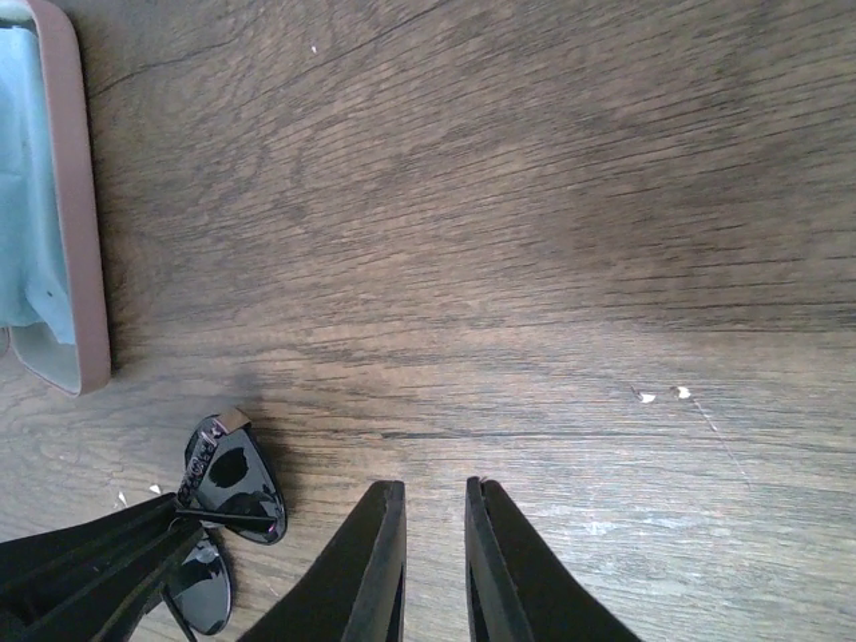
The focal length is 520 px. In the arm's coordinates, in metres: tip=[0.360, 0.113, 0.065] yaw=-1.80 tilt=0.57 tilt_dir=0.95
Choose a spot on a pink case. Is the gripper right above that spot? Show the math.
Pink case: pixel (75, 368)
Spot straight below the gripper: (534, 411)
Offset right in the picture ≈ -0.211 m
Offset up in the picture ≈ -0.019 m (measured parallel to the ground, though from here the point appears above the landing spot)
Picture right, in the arm's axes = (cos(yaw), sin(yaw)) = (cos(-1.80), sin(-1.80)) = (-0.227, -0.974)
Picture up, in the arm's axes = (-sin(yaw), cos(yaw)) = (0.974, -0.227)
Move = offset right × picture right + offset up × picture up = -0.211 × (-0.227, -0.974) + (-0.019) × (0.974, -0.227) = (0.029, 0.210) m
Target = tip + move = (0.360, 0.113) + (0.029, 0.210) = (0.389, 0.323) m
Length of the move = √(0.029² + 0.210²) = 0.212 m
Lined up (within 0.02 m)? 0.212 ≥ 0.02, so no
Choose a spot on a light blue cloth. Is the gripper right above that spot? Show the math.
Light blue cloth: pixel (34, 281)
Spot straight below the gripper: (534, 411)
Offset right in the picture ≈ -0.238 m
Offset up in the picture ≈ 0.018 m
Picture right, in the arm's axes = (cos(yaw), sin(yaw)) = (cos(-1.80), sin(-1.80)) = (-0.227, -0.974)
Picture up, in the arm's axes = (-sin(yaw), cos(yaw)) = (0.974, -0.227)
Move = offset right × picture right + offset up × picture up = -0.238 × (-0.227, -0.974) + 0.018 × (0.974, -0.227) = (0.072, 0.228) m
Target = tip + move = (0.360, 0.113) + (0.072, 0.228) = (0.432, 0.341) m
Length of the move = √(0.072² + 0.228²) = 0.239 m
Lined up (within 0.02 m)? 0.239 ≥ 0.02, so no
